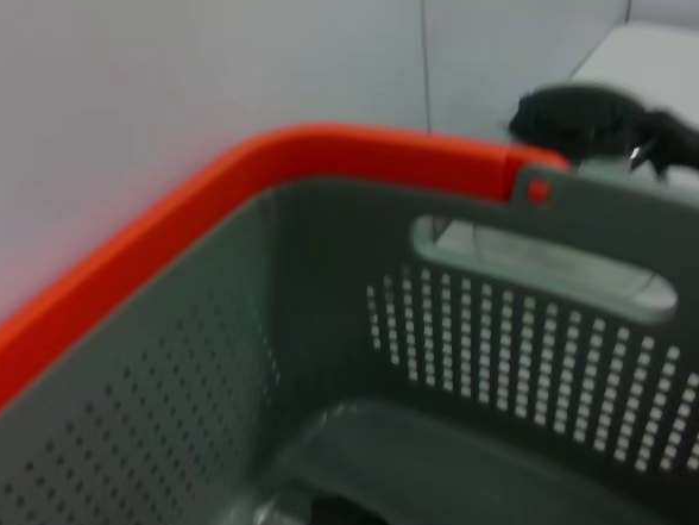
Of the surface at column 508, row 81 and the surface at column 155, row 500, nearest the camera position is the surface at column 155, row 500.
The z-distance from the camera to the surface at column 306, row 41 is 351 mm.
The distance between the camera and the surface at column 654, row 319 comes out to 296 mm.
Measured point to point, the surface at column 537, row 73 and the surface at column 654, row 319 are 370 mm apart.
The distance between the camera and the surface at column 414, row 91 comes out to 455 mm.
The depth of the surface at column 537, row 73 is 616 mm.
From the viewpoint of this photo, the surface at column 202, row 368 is 336 mm away.
